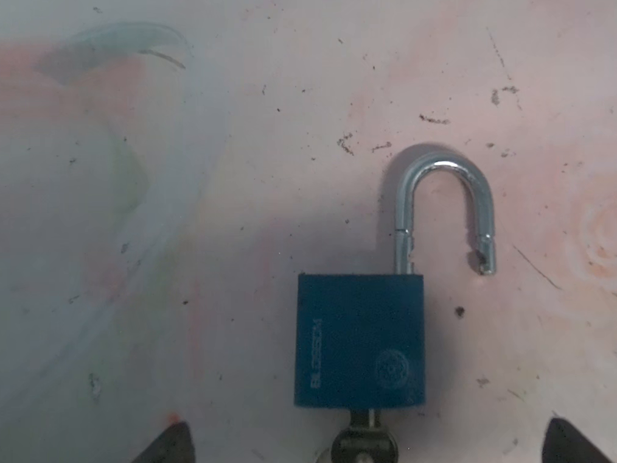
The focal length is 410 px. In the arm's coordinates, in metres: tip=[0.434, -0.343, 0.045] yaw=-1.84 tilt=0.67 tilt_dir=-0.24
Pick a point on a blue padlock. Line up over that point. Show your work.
Blue padlock: at (361, 342)
Going straight down, the gripper lands at: (362, 415)
Offset right in the picture ≈ 0.000 m
Offset up in the picture ≈ 0.019 m
Picture right, in the arm's axes = (cos(yaw), sin(yaw)) = (cos(-1.84), sin(-1.84)) = (-0.266, -0.964)
Picture up, in the arm's axes = (-sin(yaw), cos(yaw)) = (0.964, -0.266)
Move = offset right × picture right + offset up × picture up = 0.000 × (-0.266, -0.964) + 0.019 × (0.964, -0.266) = (0.018, -0.005) m
Goal = tip + move = (0.434, -0.343) + (0.018, -0.005) = (0.452, -0.348) m
Length of the move = √(0.018² + (-0.005)²) = 0.019 m
Lined up before the move (within 0.02 m)? 0.019 < 0.02, so yes
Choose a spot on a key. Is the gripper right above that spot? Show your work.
Key: at (364, 456)
Going straight down, the gripper lands at: (362, 415)
Offset right in the picture ≈ 0.000 m
Offset up in the picture ≈ -0.011 m
Picture right, in the arm's axes = (cos(yaw), sin(yaw)) = (cos(-1.84), sin(-1.84)) = (-0.266, -0.964)
Picture up, in the arm's axes = (-sin(yaw), cos(yaw)) = (0.964, -0.266)
Move = offset right × picture right + offset up × picture up = 0.000 × (-0.266, -0.964) + (-0.011) × (0.964, -0.266) = (-0.011, 0.003) m
Goal = tip + move = (0.434, -0.343) + (-0.011, 0.003) = (0.423, -0.340) m
Length of the move = √((-0.011)² + 0.003²) = 0.011 m
Lined up (within 0.02 m)? 0.011 < 0.02, so yes
